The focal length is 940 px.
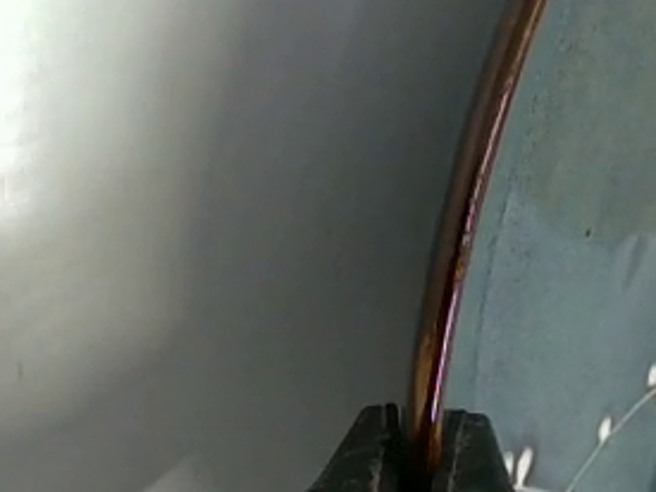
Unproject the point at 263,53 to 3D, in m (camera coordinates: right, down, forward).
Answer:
(-0.008, -0.026, 0.134)

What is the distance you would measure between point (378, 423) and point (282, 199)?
0.122 ft

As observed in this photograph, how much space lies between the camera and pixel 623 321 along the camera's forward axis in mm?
213

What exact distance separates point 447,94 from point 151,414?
74 mm

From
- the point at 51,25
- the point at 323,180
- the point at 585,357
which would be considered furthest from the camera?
the point at 585,357

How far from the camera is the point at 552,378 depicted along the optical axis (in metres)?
0.195

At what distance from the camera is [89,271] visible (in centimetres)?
12.4

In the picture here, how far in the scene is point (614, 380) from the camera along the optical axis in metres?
0.217

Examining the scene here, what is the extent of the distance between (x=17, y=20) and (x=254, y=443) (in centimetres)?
7.6

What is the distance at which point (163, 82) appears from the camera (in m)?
0.125

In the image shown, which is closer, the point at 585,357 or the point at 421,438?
the point at 421,438

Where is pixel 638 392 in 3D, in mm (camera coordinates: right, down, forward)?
(78, 37, 227)

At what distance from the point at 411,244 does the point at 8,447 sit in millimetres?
77

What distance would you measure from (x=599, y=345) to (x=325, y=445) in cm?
7.5

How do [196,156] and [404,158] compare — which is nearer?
[196,156]

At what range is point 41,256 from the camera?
0.119 meters

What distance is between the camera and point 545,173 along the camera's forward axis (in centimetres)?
17.6

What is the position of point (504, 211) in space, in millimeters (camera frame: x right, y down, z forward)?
(32, -6, 168)

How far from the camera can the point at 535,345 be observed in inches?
7.37

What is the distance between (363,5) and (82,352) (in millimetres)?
65

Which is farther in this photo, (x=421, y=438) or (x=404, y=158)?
(x=404, y=158)

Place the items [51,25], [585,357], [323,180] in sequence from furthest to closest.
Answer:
[585,357]
[323,180]
[51,25]

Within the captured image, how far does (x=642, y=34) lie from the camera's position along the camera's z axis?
186 mm
